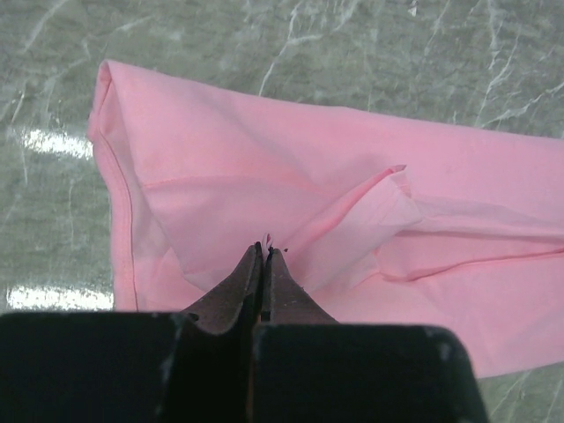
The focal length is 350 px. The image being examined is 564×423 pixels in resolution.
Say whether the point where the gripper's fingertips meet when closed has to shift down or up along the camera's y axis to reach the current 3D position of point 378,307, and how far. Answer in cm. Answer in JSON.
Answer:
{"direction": "down", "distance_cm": 5.7}

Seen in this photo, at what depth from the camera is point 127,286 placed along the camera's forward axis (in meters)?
0.225

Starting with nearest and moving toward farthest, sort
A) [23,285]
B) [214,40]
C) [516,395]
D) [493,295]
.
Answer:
[23,285] → [214,40] → [493,295] → [516,395]

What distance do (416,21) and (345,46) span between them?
0.251 feet

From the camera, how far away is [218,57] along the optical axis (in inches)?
9.63

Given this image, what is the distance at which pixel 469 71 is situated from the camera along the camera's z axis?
31.5cm

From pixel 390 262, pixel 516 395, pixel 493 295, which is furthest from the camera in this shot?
pixel 516 395

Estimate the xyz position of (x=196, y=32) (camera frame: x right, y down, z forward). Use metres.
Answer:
(-0.059, -0.127, 0.240)

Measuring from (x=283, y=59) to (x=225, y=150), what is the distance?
8.8cm

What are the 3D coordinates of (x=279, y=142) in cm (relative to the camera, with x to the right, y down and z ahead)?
(-0.1, -5.2, 25.0)

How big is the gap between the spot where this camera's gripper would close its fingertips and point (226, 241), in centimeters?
9.3

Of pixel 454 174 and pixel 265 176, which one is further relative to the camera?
pixel 454 174

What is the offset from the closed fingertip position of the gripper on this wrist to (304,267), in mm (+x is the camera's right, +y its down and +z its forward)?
(23, 21, 97)

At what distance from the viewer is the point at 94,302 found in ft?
0.730

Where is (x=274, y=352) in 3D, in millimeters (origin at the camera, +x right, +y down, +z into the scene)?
(-1, 13, 32)

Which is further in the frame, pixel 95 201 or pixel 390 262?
pixel 390 262

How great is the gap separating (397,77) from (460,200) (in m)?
0.119

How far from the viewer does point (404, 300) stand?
0.284 m

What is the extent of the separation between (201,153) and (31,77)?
11.2 cm

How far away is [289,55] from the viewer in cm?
26.1

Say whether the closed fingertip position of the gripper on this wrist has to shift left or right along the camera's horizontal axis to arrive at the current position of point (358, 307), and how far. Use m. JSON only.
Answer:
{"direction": "right", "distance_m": 0.067}

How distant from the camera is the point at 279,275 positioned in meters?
0.108

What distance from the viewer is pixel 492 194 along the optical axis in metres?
0.306

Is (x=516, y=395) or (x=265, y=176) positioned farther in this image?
(x=516, y=395)

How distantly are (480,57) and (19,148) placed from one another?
0.379 m

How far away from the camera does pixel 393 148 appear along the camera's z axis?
10.96 inches

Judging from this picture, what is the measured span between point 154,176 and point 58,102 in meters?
0.077
